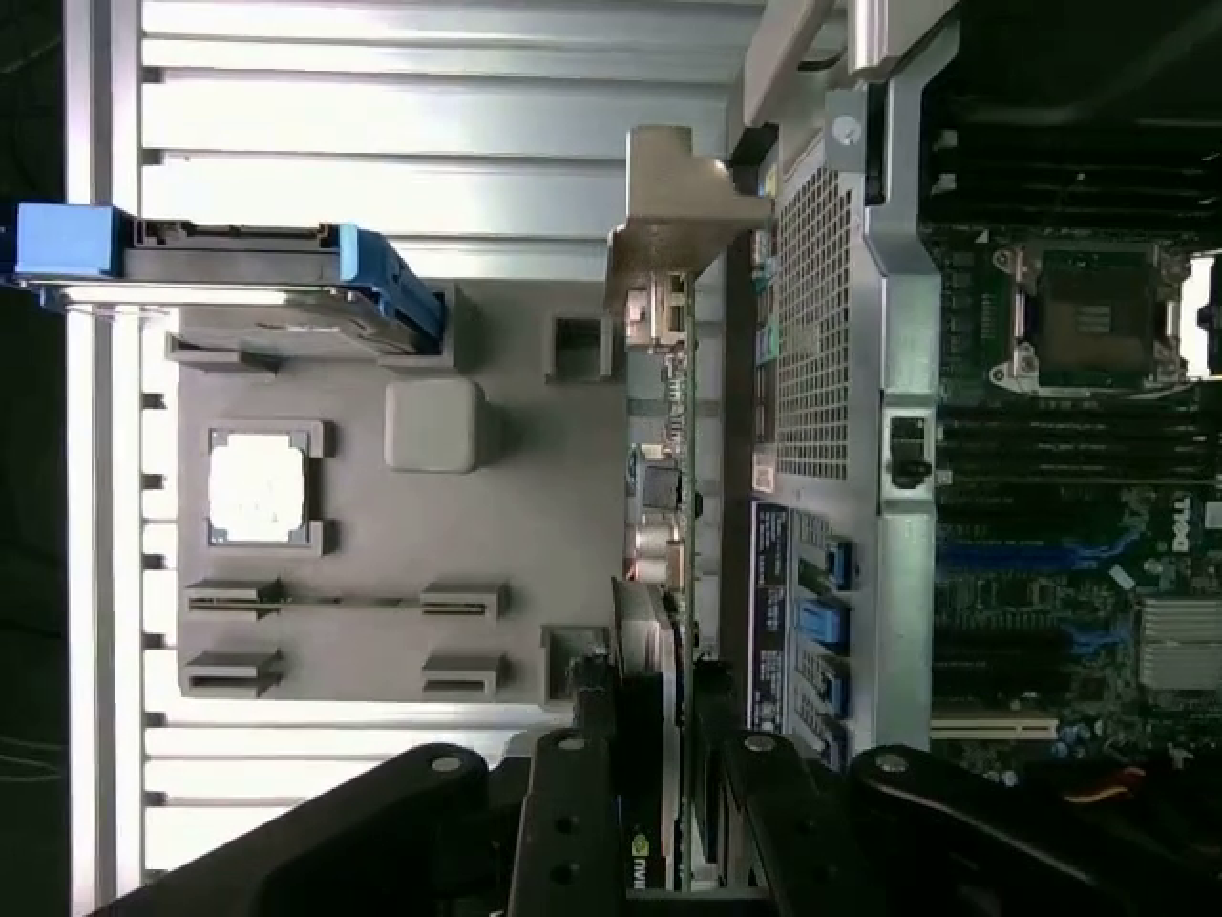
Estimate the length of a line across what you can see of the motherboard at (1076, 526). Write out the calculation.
Actual size ~ 25.2 cm
Endpoints: (1073, 238), (1079, 757)
Size in the image = sqrt((1079 - 1073)**2 + (757 - 238)**2) = 519 px
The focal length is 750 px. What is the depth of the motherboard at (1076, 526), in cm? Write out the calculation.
Distance from the camera = focal length * actual size / size in the image = 750 * 25.2 / 519 = 36.4 cm
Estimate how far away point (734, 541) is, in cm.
36.3
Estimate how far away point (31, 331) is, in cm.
116.3
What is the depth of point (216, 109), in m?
0.366
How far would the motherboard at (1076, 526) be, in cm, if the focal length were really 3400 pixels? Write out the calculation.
Distance from the camera = focal length * actual size / size in the image = 3400 * 25.2 / 519 = 165.1 cm
